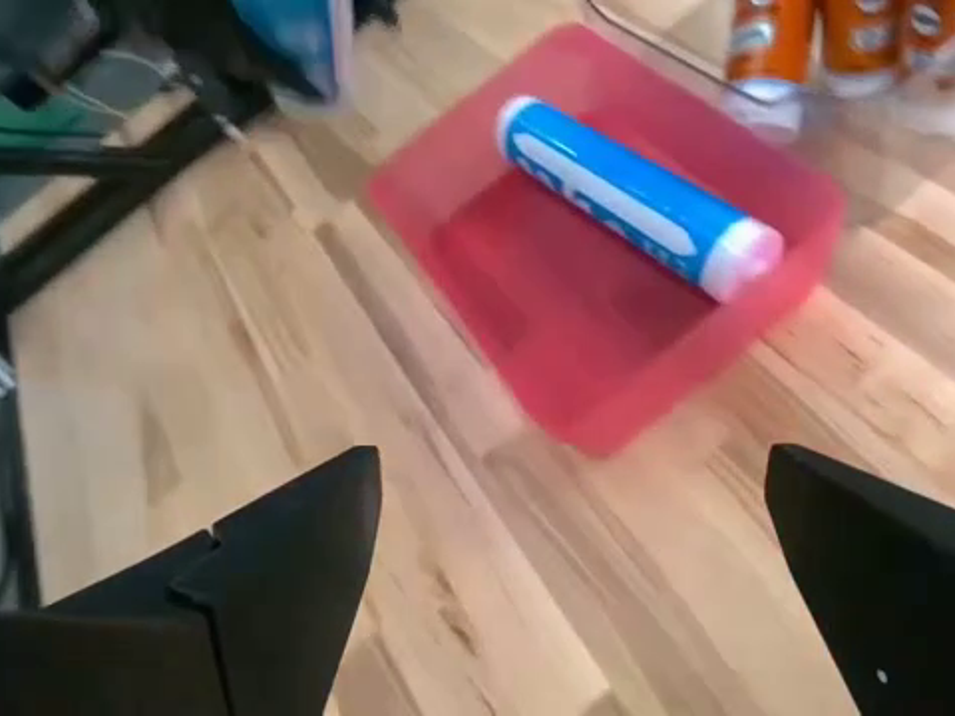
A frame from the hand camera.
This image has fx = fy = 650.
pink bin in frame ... true
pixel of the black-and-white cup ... not in frame
